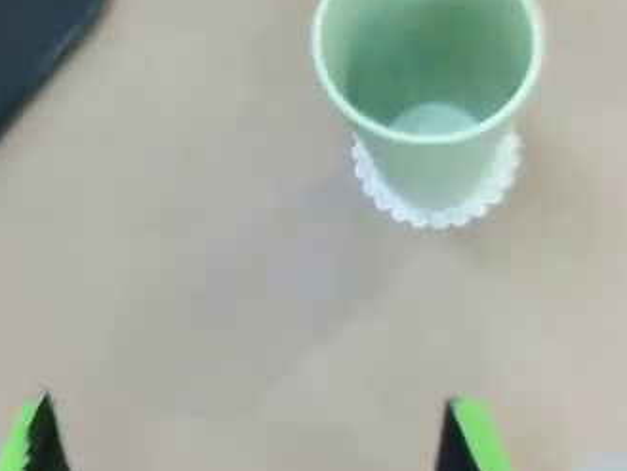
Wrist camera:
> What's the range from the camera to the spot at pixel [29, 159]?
45.8 centimeters
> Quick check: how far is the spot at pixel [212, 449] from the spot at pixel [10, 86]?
29.7 centimeters
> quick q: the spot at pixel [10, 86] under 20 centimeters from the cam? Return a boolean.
false
